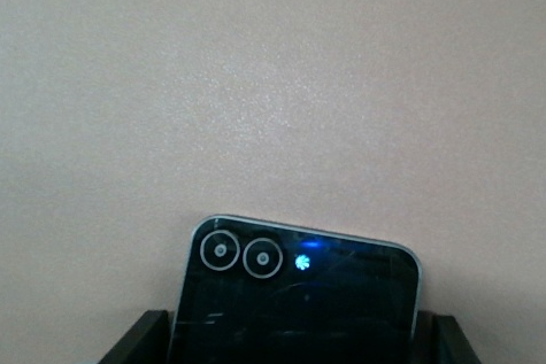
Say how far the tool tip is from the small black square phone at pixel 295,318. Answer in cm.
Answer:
around 3.2 cm
